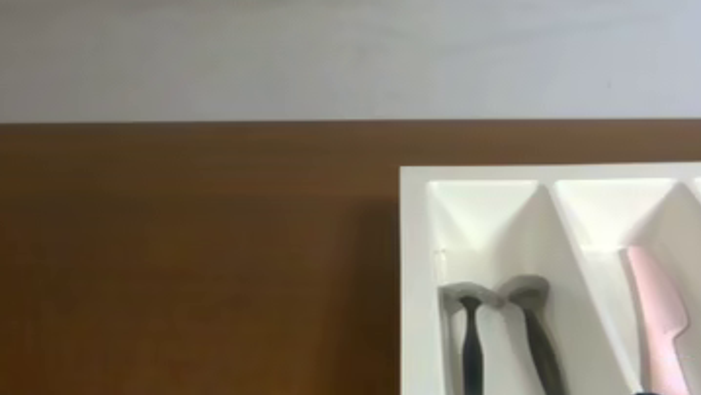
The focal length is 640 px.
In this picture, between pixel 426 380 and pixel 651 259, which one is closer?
pixel 426 380

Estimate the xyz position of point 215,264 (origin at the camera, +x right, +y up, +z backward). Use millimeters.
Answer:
(-91, -45, -424)

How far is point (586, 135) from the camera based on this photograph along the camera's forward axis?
1.872 feet

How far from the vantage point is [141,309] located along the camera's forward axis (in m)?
0.386

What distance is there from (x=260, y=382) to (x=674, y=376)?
20.6 centimetres

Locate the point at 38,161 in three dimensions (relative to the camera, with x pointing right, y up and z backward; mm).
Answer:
(-296, 34, -586)

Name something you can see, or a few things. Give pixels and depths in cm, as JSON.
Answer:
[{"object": "container", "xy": [418, 345], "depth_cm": 27.6}]

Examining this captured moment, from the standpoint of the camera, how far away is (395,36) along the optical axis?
586 millimetres

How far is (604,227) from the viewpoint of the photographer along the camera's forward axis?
41.2 cm

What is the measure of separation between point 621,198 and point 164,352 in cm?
29.2

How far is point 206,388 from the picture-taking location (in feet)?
1.070

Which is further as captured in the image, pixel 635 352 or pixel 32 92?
pixel 32 92

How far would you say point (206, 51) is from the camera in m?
0.611

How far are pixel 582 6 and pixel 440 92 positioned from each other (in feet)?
0.466

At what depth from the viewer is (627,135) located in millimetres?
566

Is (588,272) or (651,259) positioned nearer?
(588,272)

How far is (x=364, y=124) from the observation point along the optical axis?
0.620 metres

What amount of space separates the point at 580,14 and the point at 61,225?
18.37 inches
